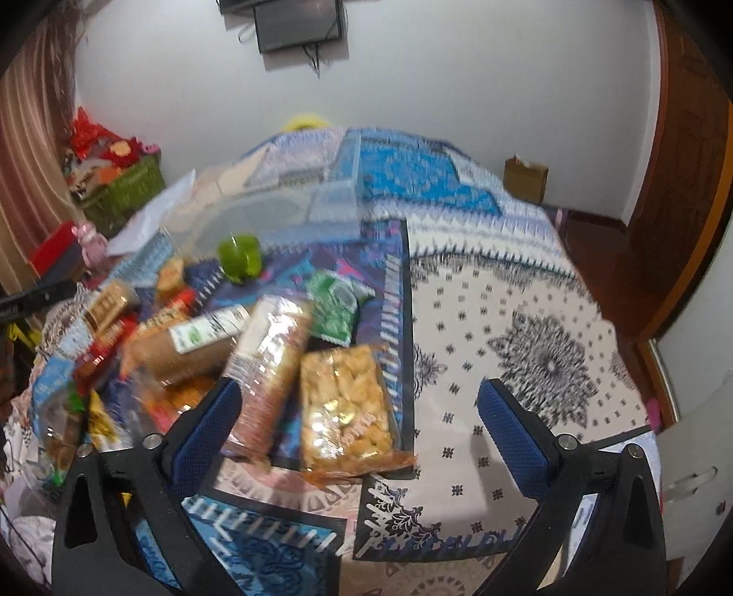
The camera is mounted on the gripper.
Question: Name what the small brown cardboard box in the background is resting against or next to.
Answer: Next to the white wall

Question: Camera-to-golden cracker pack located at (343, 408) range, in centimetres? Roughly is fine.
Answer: About 14 cm.

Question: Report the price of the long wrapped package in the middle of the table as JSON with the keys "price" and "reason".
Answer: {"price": null, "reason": "The price can't be told from the photo."}

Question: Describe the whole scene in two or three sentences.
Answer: A black two-fingered gripper with blue pads reaches over a surface covered with a patterned cloth in blue, white and black. Packaged snacks are gathered on the left, with a green object and a clear plastic container behind them. In the background there are a pale wall, a curtain on the left and a brown wooden door on the right.

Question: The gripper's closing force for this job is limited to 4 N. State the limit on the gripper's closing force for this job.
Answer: The gripper's closing force is limited to 4 N.

